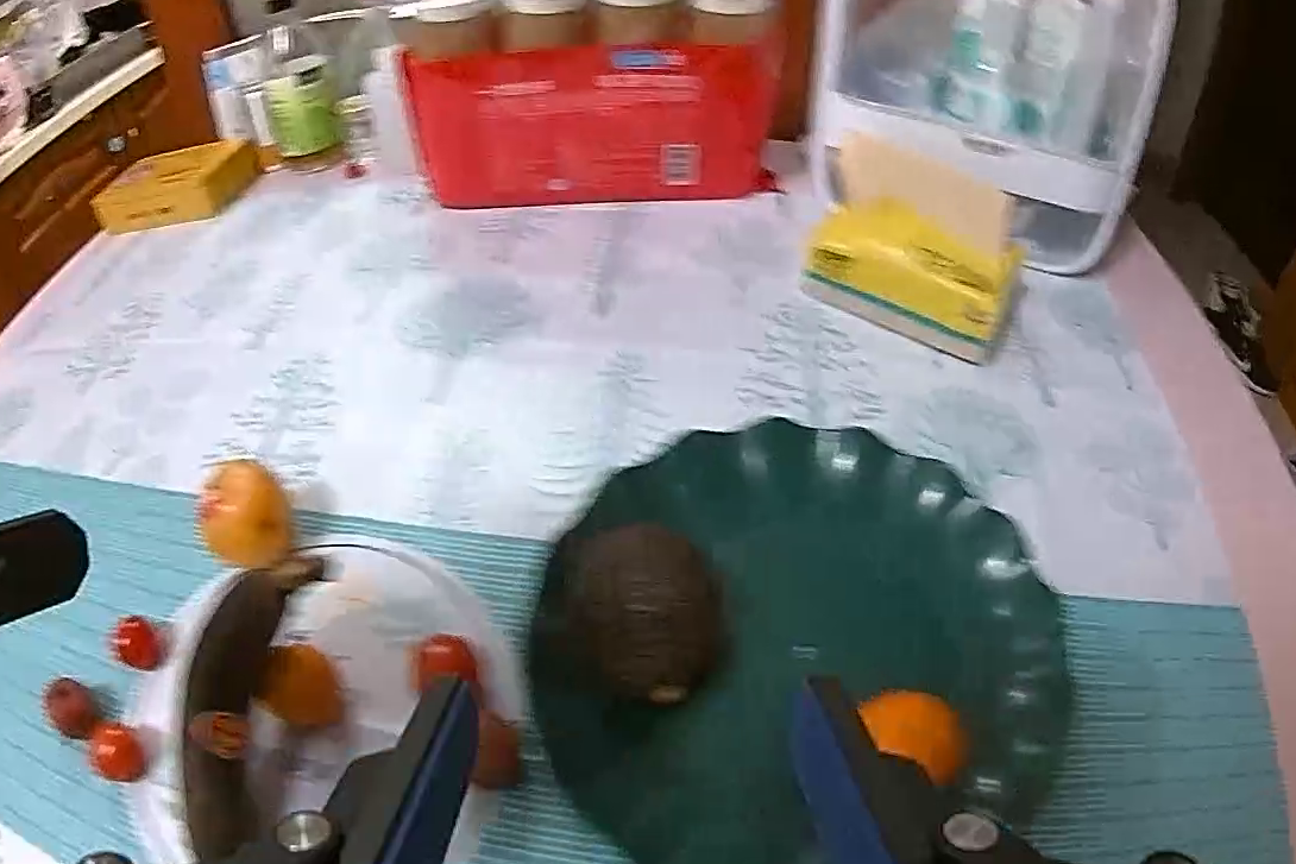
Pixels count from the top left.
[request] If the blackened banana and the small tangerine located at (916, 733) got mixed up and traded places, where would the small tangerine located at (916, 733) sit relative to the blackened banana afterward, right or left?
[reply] Left
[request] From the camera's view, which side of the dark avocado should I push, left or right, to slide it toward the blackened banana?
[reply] Right
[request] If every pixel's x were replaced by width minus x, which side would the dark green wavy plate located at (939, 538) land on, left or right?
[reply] Left
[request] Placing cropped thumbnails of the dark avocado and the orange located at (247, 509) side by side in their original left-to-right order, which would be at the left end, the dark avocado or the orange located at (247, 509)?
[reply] The orange
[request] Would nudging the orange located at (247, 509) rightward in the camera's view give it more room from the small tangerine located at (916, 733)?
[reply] No
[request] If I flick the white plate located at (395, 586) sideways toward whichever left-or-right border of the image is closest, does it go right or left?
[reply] Left
